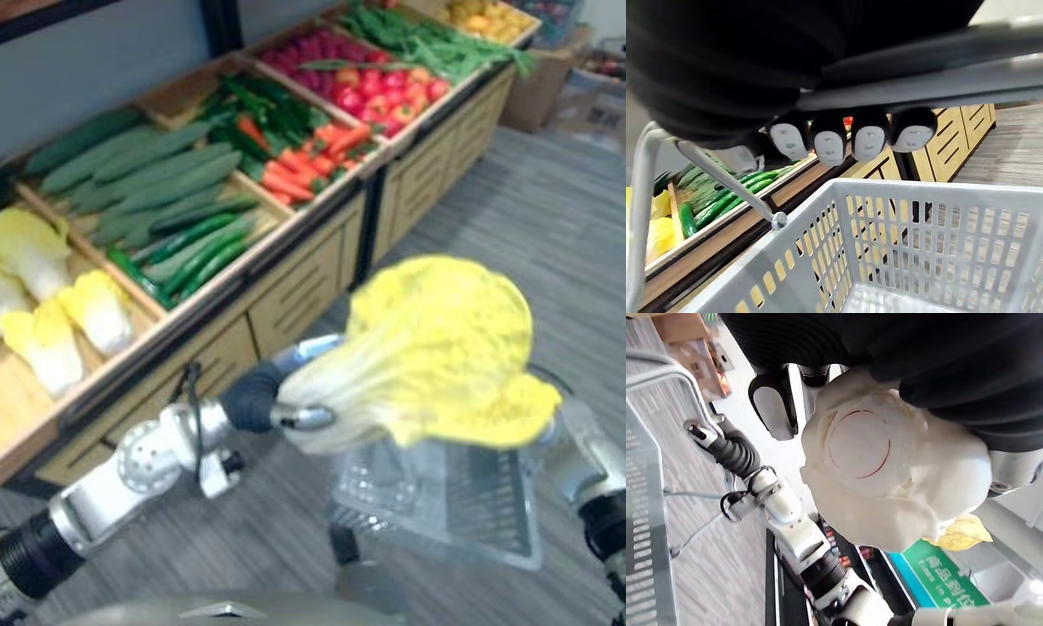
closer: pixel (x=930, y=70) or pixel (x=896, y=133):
pixel (x=930, y=70)
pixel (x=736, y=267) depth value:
0.174 m
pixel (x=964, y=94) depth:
0.064 m
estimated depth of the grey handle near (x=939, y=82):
0.061 m
